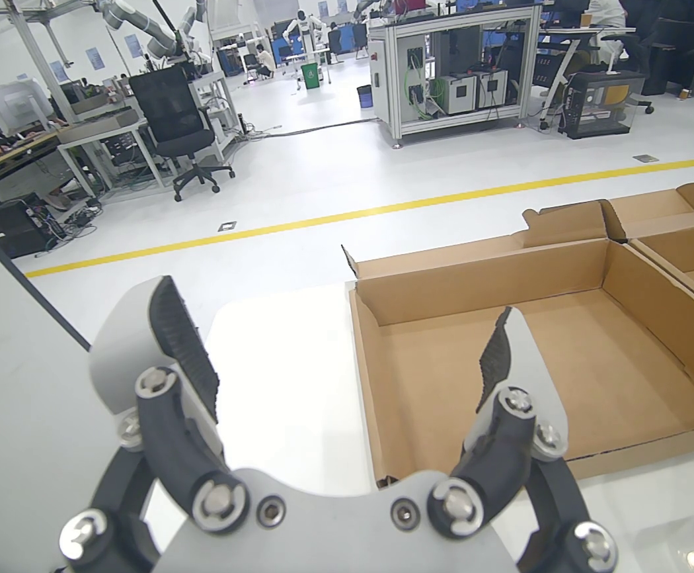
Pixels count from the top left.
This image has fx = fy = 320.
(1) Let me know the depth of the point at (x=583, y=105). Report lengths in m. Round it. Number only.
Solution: 2.40
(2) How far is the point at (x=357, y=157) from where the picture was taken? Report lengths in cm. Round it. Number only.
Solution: 287
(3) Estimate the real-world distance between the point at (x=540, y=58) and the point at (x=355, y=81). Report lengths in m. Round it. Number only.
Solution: 2.96
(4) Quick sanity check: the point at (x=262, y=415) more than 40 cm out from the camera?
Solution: No
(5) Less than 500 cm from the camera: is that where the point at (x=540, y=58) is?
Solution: Yes
